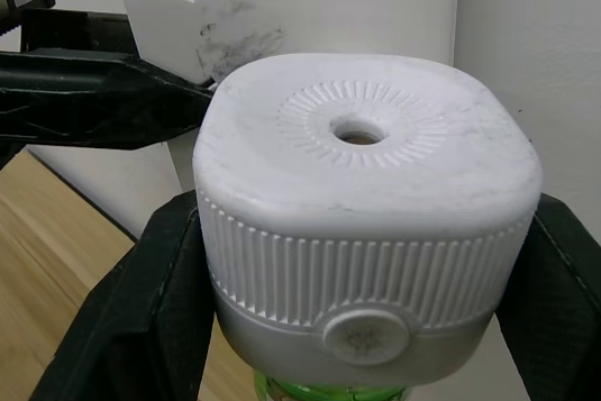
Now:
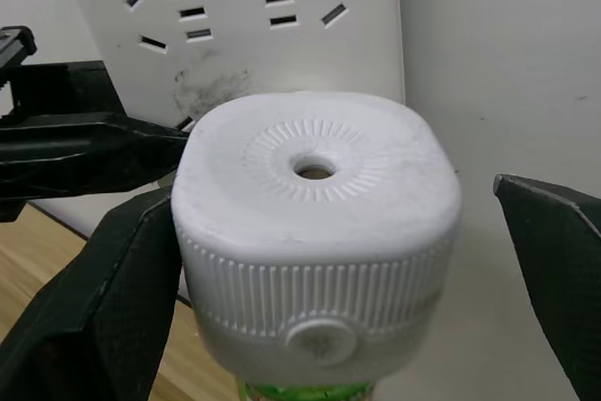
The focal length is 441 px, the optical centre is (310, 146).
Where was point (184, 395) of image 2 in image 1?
hidden
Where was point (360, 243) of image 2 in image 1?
moved
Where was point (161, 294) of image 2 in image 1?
on the gripper
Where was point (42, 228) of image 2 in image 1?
[47, 184]
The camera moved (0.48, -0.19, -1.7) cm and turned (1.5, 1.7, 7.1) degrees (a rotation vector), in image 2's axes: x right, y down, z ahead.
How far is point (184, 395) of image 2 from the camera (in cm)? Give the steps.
Match in image 1: hidden, so can't triangulate
Depth ≈ 32.3 cm
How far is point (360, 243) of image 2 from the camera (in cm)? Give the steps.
Match in image 1: it moved, so can't triangulate
Depth ≈ 7.1 cm
